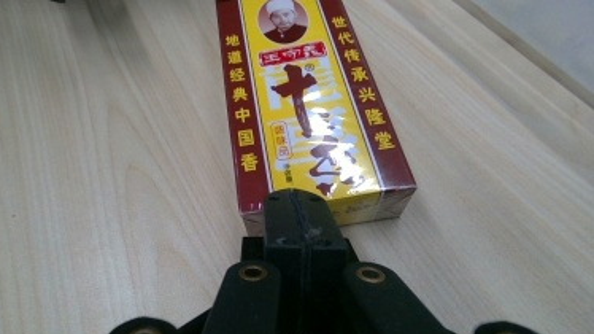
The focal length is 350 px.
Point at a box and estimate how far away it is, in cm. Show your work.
Location: (316, 143)
Edge pixels: (229, 118), (381, 100)
Apparent size = √((381 - 229)² + (118 - 100)²) = 153 px
Physical size ≈ 5.6 cm
Depth = focal length × physical size / apparent size = 350 × 5.6 / 153 = 12.8 cm
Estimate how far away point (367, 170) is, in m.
0.11
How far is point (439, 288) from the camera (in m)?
0.12
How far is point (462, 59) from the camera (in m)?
0.17
